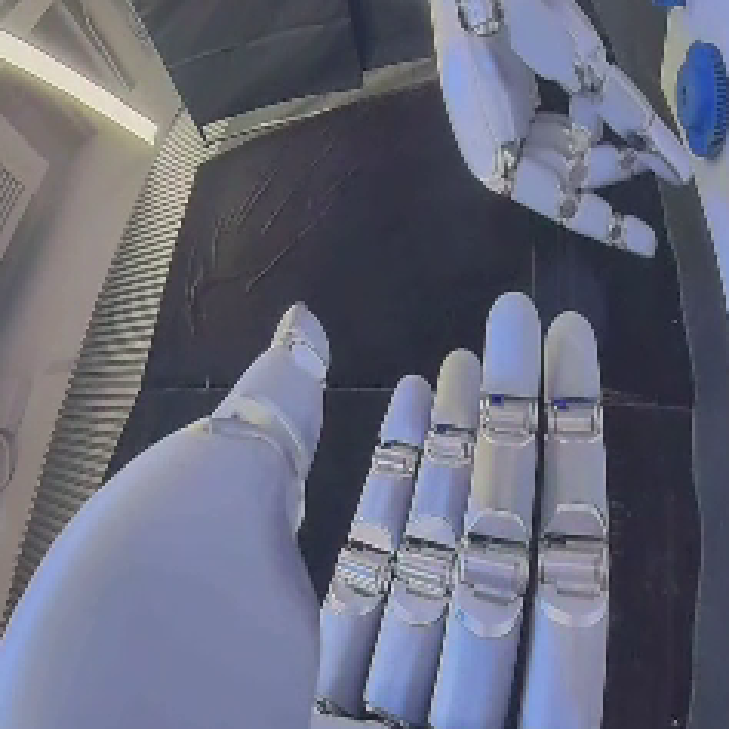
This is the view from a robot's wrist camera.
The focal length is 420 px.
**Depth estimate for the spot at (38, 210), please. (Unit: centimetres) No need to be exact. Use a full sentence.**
The distance from the camera to the spot at (38, 210) is 175 cm.

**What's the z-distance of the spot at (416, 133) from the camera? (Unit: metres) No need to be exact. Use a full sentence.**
In this image, the depth of the spot at (416, 133) is roughly 1.13 m.

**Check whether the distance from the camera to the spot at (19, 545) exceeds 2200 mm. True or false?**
False

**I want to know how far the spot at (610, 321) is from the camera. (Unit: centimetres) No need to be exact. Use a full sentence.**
Seen from the camera, the spot at (610, 321) lies at a depth of 71 cm.

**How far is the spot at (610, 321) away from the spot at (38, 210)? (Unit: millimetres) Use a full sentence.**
Between the spot at (610, 321) and the spot at (38, 210), the distance is 2425 mm.

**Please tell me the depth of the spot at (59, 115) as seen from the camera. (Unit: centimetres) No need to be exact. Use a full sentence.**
Seen from the camera, the spot at (59, 115) lies at a depth of 188 cm.

